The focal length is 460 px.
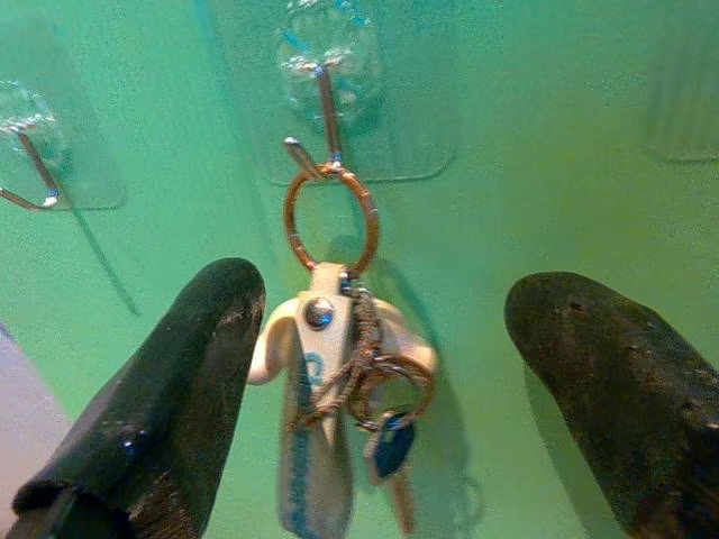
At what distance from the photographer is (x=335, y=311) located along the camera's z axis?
105 millimetres

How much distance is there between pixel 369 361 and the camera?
0.106 m

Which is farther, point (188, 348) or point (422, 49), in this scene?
point (422, 49)

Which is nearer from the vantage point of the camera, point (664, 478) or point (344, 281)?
point (664, 478)

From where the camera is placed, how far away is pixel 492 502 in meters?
0.153

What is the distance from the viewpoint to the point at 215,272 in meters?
0.091

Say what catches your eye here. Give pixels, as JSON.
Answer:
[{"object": "clear adhesive hook", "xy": [327, 101]}]

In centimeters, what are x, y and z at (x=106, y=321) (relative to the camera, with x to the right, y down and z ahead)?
(-10.6, 2.4, 19.0)

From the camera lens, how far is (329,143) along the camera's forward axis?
4.40 inches

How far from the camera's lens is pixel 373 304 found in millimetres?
108

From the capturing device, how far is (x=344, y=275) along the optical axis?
10.8 cm

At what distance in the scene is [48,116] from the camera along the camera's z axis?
0.139 meters

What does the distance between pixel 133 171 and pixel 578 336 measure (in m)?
0.131

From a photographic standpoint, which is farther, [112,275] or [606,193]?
[112,275]

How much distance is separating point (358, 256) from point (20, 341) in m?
0.201

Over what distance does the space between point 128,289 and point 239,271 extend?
10.3cm

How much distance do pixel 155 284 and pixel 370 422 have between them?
0.330 feet

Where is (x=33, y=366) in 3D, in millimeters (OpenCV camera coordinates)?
(-170, 53, 236)
